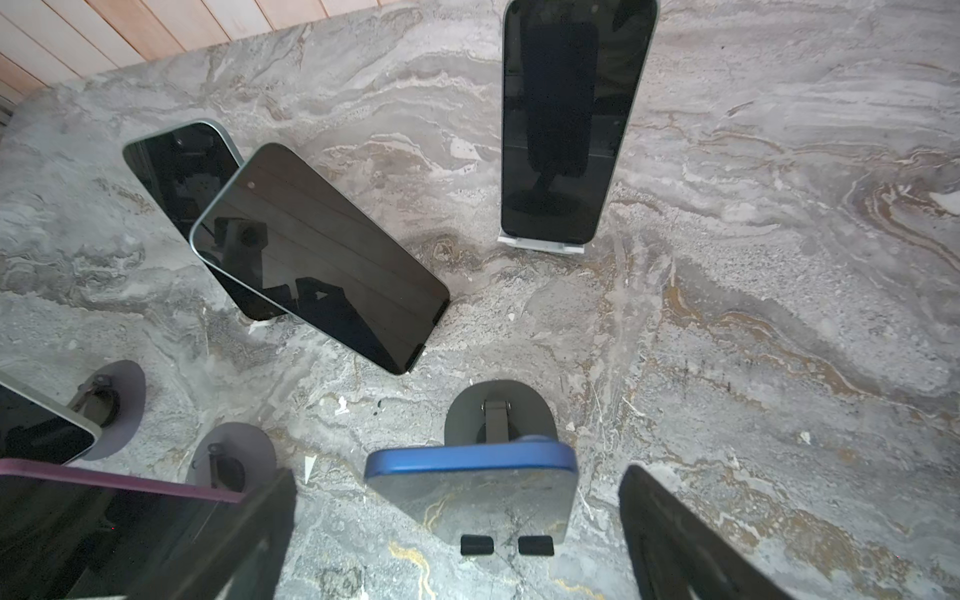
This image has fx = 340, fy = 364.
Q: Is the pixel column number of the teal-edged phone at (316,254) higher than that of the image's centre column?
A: no
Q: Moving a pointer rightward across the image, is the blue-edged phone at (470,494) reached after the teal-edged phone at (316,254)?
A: yes
